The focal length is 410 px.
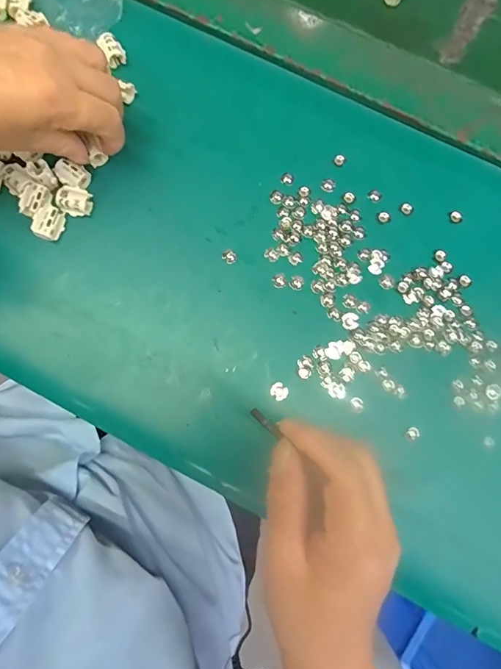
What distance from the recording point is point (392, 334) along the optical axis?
292 mm

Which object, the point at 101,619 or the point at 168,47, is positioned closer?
the point at 101,619

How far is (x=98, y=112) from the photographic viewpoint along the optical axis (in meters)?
0.23

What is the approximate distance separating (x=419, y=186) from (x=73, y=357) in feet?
0.93

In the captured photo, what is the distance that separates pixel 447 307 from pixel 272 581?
208mm

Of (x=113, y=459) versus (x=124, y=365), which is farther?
(x=113, y=459)

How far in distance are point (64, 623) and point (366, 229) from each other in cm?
29.9

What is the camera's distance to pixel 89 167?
29.1cm

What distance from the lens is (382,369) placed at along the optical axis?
0.945ft

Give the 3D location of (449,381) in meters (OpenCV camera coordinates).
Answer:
(0.134, 0.031, 0.289)

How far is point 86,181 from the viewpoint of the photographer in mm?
288

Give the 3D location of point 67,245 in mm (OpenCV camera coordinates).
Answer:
(-131, -63, 286)

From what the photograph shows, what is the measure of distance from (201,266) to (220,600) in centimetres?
30.1

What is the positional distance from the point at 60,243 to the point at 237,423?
0.18m

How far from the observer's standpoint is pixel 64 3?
31.0cm

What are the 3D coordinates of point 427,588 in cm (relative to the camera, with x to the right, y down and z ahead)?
(11.3, 16.2, 28.3)

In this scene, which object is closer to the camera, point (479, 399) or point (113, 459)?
point (479, 399)

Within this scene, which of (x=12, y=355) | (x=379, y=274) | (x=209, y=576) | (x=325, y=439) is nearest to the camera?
(x=325, y=439)

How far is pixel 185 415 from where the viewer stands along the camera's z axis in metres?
0.27

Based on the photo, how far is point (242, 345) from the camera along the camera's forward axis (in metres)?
0.28

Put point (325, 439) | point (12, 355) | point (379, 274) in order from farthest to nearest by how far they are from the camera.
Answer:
point (379, 274) → point (12, 355) → point (325, 439)

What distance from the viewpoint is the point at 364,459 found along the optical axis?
209mm

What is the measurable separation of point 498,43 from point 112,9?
320 millimetres
